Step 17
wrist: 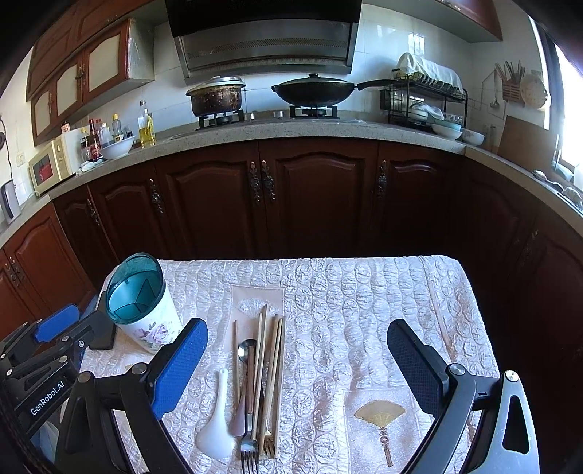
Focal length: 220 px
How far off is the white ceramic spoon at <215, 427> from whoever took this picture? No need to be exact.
about 0.23 meters
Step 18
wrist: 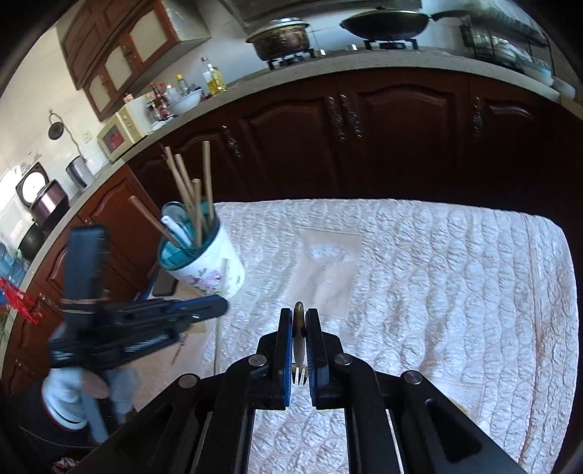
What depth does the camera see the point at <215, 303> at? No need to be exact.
about 0.20 meters
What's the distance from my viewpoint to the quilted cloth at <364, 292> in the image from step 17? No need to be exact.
about 0.39 meters
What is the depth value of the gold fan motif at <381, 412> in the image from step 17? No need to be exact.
about 0.24 meters
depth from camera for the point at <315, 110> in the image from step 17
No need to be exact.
about 0.79 meters
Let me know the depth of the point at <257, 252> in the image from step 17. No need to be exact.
about 0.89 meters
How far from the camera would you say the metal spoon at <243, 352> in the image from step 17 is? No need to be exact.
about 0.33 meters
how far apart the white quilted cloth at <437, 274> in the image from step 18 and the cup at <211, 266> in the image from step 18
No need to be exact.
about 0.31 meters
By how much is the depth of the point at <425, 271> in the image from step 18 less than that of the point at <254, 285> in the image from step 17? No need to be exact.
0.14 meters
